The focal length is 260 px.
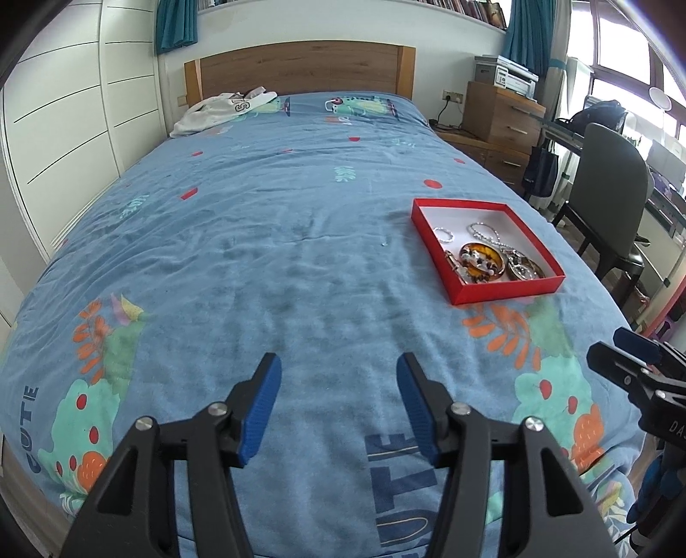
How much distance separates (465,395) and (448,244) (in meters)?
0.244

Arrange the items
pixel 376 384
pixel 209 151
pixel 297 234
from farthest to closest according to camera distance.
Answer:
pixel 209 151 → pixel 297 234 → pixel 376 384

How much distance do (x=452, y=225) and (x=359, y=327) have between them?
0.277m

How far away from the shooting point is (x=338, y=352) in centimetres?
25.6

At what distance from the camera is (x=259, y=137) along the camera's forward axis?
821mm

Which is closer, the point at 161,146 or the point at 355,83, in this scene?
the point at 161,146

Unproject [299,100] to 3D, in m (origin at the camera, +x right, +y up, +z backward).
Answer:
(-0.221, 1.028, -1.161)

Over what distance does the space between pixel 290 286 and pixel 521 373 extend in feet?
0.950

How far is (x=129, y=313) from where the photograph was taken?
0.902 feet

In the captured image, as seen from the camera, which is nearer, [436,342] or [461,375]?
[461,375]

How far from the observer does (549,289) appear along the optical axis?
0.302 metres

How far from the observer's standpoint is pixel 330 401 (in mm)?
222

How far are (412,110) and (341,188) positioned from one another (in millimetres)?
1138

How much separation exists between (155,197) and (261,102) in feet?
3.328

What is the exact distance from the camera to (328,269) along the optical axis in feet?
1.084

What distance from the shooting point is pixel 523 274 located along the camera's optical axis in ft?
1.116

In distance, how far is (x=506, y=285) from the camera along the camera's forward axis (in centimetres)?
28.8

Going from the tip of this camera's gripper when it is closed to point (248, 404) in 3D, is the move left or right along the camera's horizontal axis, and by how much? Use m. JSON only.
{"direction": "left", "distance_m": 0.031}

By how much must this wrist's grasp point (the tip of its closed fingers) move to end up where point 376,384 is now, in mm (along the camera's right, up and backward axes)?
(34, -54, -103)

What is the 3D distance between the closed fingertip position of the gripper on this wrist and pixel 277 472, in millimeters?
138

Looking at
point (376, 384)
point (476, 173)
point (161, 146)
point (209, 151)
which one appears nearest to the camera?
point (376, 384)

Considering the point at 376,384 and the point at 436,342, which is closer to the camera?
the point at 376,384

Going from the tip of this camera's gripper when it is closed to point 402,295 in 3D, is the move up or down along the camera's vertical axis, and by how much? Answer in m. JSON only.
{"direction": "up", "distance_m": 0.027}

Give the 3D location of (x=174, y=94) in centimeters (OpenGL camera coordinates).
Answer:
(-123.9, 145.7, -127.1)

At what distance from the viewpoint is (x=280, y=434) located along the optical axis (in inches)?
7.89

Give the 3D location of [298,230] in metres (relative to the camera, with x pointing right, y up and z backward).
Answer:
(-0.063, 0.088, -0.389)

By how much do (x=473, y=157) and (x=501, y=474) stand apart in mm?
1818
